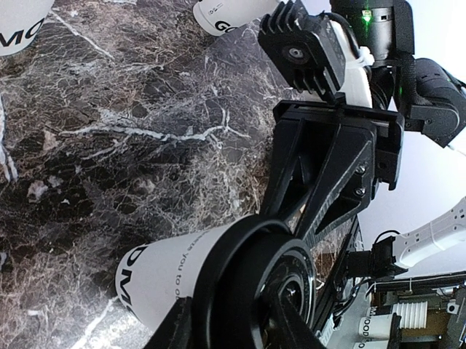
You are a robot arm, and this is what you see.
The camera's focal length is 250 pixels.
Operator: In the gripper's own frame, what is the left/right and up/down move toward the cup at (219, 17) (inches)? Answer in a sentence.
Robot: The sideways and vertical offset from the gripper's axis to the cup at (219, 17) is 0.5 in left and 6.3 in up.
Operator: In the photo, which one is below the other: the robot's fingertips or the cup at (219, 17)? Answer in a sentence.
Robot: In the photo, the robot's fingertips are below the cup at (219, 17).
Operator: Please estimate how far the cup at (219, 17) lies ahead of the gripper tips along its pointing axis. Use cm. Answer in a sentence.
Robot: Along the tool axis, the cup at (219, 17) sits beyond the tool tip by 27.3 cm.
